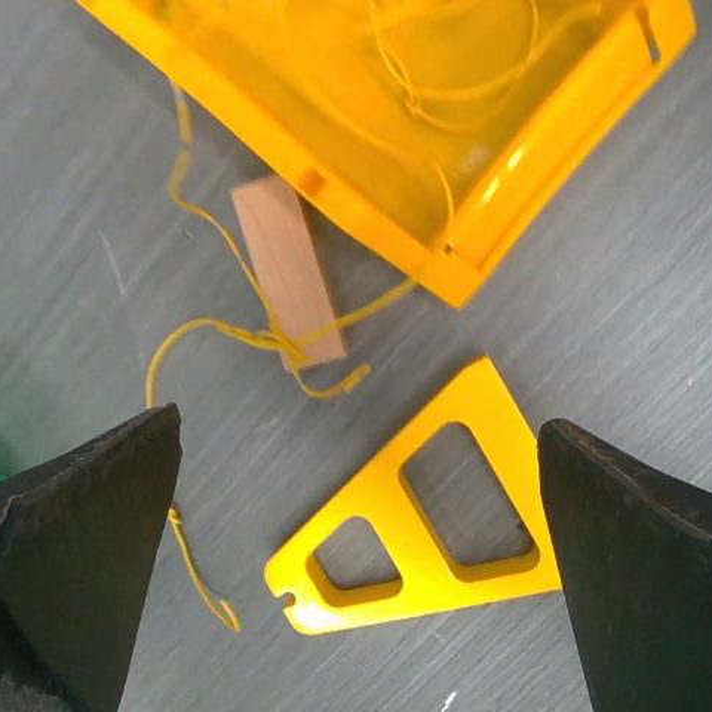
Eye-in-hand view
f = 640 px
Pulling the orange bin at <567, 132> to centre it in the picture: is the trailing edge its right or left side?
Right.
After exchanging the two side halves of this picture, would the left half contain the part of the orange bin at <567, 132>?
Yes.
